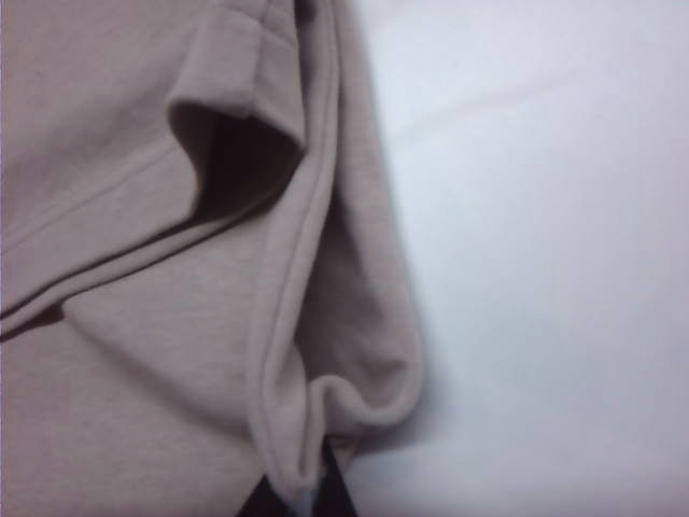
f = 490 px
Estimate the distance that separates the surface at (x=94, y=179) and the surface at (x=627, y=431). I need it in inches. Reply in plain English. Straight-line distance, the surface at (x=94, y=179) to the surface at (x=627, y=431): 6.0 inches.
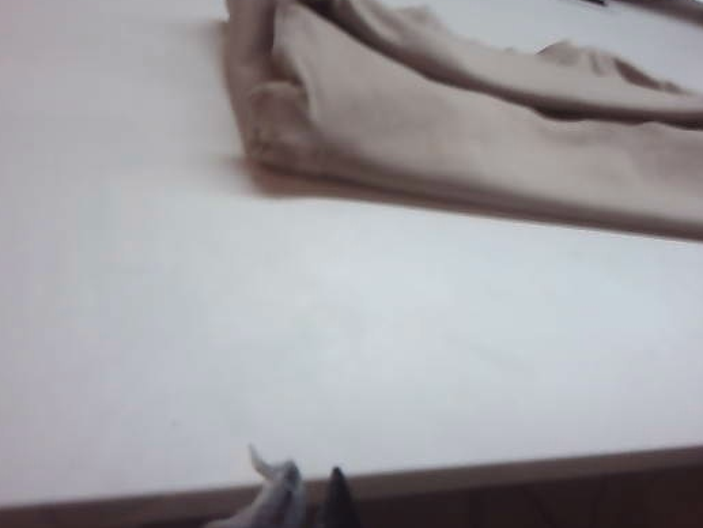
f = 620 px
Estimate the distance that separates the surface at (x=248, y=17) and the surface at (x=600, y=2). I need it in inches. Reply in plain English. Straight-line distance, the surface at (x=248, y=17) to the surface at (x=600, y=2): 21.1 inches.
